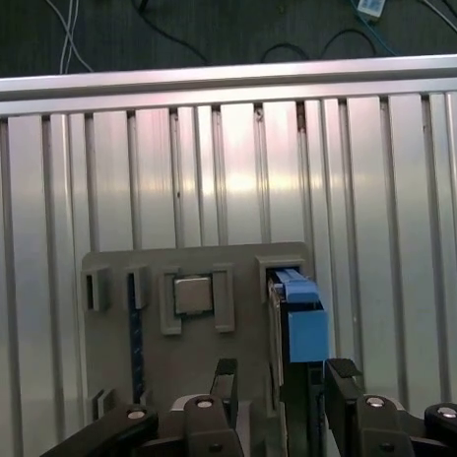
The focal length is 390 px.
**If someone named the wrong side of the disk for the chip at <193, 295> from the camera's view, which side would a correction say: right or left?**
left

**Would a leftward swipe starting at the chip at <193, 295>, as seen by the camera, head toward the disk?**
no

